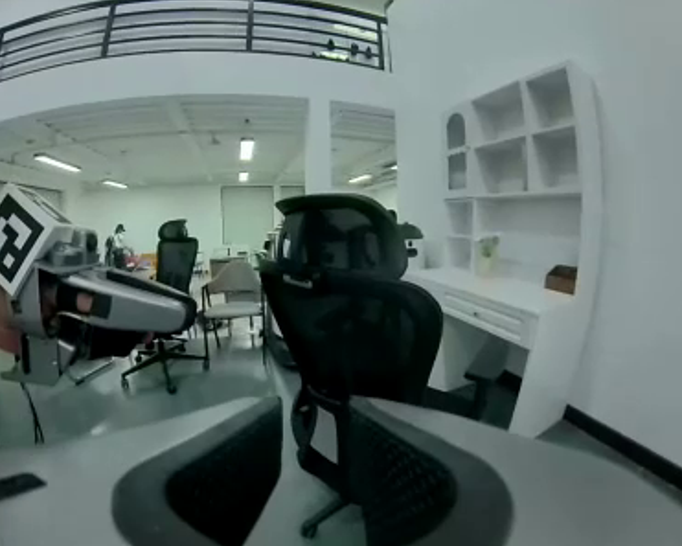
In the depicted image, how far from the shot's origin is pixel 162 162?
404.9cm

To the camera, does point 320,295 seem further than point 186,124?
No

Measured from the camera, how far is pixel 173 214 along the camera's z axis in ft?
15.292

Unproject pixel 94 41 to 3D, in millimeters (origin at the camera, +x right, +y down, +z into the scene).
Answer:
(-2563, -2464, 1689)

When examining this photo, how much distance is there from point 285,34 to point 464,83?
2098 mm

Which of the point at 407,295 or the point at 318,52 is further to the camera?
the point at 318,52

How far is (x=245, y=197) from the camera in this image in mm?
5076

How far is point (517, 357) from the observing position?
1.744 metres

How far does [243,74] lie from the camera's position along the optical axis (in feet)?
7.308

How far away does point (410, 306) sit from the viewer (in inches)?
17.12

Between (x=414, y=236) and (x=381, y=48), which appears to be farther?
(x=381, y=48)

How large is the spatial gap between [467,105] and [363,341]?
1.836 m

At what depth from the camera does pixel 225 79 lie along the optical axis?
217.8 centimetres

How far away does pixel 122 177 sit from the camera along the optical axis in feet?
12.676

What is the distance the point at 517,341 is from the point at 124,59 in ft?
12.316

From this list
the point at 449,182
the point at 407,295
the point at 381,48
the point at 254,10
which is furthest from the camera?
the point at 381,48

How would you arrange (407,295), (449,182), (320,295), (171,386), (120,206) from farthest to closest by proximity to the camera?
(120,206) → (449,182) → (171,386) → (320,295) → (407,295)

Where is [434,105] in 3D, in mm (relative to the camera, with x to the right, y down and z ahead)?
(838, -1436, 2134)

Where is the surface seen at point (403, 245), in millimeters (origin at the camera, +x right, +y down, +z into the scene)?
(115, -50, 506)

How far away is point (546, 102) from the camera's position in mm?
1229

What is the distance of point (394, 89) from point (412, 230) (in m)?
1.751

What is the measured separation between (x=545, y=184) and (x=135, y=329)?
5.936 ft

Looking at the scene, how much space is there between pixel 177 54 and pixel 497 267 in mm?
3323
